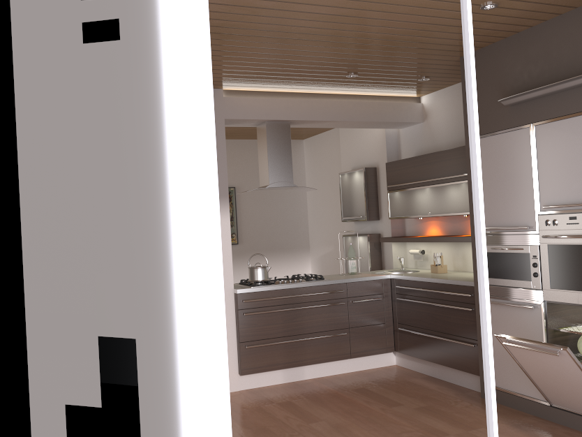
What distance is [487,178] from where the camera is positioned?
15.5 ft

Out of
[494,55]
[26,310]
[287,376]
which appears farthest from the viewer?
[287,376]

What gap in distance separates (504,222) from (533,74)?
42.2 inches

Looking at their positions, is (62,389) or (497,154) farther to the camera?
(497,154)

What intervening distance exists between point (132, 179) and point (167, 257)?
9.9 inches

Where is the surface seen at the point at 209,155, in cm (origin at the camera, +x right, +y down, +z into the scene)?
(-25, -20, 193)

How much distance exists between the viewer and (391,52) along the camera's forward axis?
4.67 m

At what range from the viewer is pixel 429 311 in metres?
5.53

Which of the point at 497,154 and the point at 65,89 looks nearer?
the point at 65,89

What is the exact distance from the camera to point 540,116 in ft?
13.8

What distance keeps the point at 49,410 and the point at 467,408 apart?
144 inches

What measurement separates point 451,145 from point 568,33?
2.11 metres

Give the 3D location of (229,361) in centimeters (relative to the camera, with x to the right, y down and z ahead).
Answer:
(-54, 127, 548)

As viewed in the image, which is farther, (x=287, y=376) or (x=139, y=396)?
(x=287, y=376)

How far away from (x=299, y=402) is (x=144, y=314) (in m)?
3.49

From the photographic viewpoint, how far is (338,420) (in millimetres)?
4524

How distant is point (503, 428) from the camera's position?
416cm

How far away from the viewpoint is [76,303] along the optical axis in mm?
1733

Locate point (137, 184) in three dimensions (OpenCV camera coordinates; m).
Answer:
(-0.45, -0.10, 1.81)

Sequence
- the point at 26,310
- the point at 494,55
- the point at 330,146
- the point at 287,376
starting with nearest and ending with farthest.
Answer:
1. the point at 26,310
2. the point at 494,55
3. the point at 287,376
4. the point at 330,146

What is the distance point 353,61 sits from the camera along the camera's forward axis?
4873mm

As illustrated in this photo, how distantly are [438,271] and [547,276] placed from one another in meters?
1.74

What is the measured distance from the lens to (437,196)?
18.9 feet
